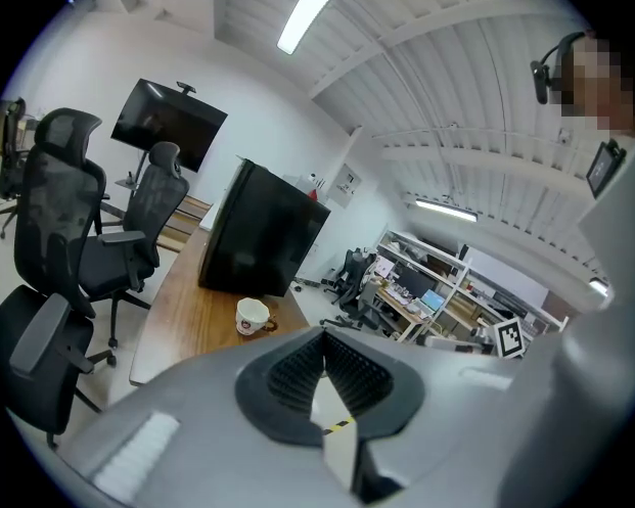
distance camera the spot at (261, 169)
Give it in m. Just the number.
0.43
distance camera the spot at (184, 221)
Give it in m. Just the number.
1.57
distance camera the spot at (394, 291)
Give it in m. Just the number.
2.36
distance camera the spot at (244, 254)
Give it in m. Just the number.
0.53
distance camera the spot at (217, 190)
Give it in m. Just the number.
1.70
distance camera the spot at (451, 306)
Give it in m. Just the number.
2.11
